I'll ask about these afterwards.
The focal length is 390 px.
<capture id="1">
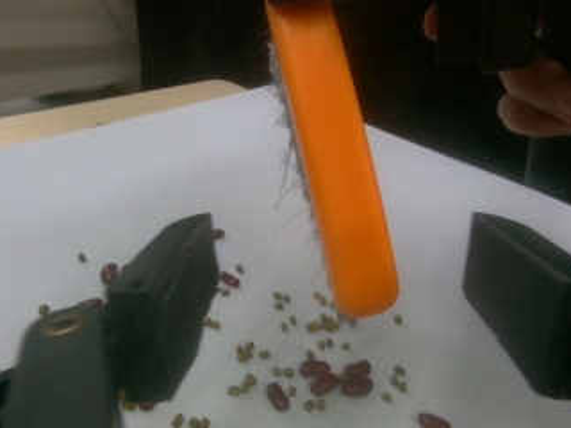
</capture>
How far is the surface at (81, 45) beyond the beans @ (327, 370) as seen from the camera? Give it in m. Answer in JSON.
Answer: {"answer_m": 1.160}
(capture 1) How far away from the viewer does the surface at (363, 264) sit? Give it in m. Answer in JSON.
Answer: {"answer_m": 0.109}
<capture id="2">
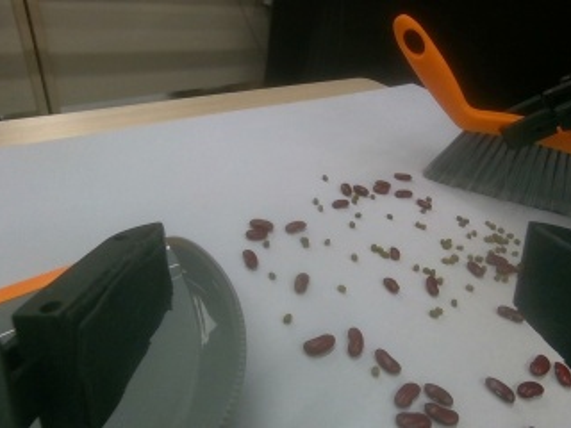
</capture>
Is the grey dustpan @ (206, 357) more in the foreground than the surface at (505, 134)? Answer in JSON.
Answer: {"answer": true}
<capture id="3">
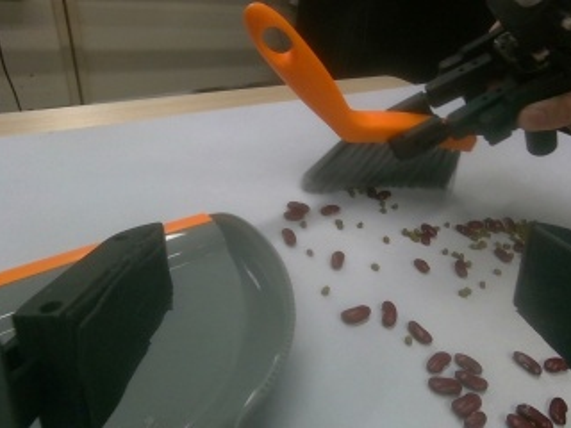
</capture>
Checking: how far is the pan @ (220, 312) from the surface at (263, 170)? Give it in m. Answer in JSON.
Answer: {"answer_m": 0.158}
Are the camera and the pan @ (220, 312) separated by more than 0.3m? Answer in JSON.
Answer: {"answer": false}
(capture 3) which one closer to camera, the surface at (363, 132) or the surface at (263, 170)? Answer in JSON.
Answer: {"answer": "surface at (363, 132)"}
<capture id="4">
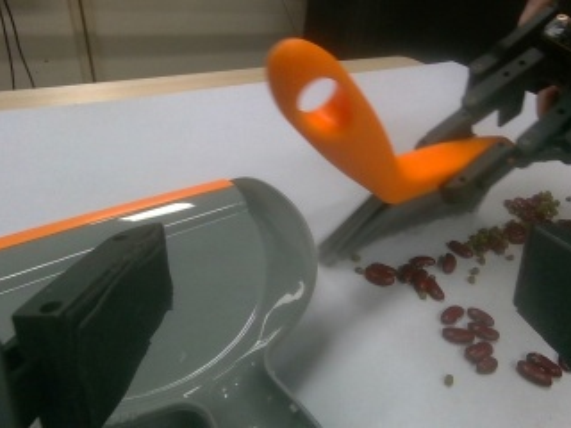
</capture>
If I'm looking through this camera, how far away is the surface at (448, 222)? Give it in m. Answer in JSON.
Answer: {"answer_m": 0.278}
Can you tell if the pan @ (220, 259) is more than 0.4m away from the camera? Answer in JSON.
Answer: {"answer": false}
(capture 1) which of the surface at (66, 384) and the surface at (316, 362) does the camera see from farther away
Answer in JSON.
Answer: {"answer": "surface at (316, 362)"}
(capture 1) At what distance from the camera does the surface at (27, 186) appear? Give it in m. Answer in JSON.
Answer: {"answer_m": 0.293}
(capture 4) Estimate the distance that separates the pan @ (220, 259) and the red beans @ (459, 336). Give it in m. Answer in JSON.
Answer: {"answer_m": 0.134}
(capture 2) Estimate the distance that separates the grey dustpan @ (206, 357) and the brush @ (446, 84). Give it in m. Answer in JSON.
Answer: {"answer_m": 0.291}
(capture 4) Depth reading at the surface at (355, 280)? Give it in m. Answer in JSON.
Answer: {"answer_m": 0.220}
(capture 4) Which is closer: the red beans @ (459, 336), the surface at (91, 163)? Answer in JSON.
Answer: {"answer": "red beans @ (459, 336)"}
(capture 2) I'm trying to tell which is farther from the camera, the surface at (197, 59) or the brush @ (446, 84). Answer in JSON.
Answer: {"answer": "surface at (197, 59)"}
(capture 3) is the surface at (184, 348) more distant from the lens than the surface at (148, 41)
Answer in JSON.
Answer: {"answer": false}
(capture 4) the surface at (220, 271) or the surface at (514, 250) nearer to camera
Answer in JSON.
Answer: {"answer": "surface at (220, 271)"}
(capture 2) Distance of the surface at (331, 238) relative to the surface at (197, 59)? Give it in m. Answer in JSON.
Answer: {"answer_m": 1.472}
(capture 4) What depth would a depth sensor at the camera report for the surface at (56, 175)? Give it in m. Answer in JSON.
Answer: {"answer_m": 0.265}
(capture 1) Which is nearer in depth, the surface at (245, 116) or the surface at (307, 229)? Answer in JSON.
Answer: {"answer": "surface at (307, 229)"}
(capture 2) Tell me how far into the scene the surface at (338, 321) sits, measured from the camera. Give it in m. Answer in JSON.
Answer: {"answer_m": 0.220}
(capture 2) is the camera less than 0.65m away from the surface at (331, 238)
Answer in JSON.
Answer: {"answer": true}
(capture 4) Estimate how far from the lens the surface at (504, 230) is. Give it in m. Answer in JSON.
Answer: {"answer_m": 0.276}
